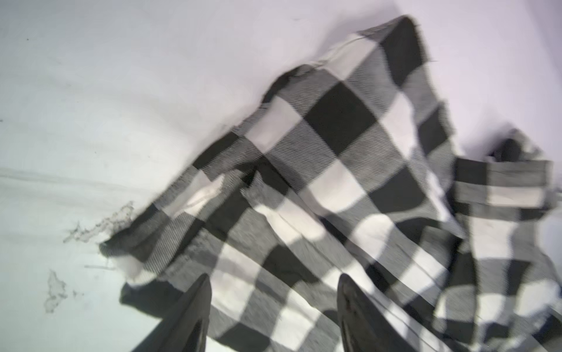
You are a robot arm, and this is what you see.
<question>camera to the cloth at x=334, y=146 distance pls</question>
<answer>149 millimetres</answer>
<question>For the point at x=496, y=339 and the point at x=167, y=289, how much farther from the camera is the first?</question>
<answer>106 millimetres</answer>
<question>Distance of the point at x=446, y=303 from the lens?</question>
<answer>226 millimetres</answer>
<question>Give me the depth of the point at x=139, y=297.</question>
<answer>135 millimetres</answer>
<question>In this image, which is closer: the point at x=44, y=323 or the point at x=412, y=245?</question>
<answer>the point at x=44, y=323</answer>
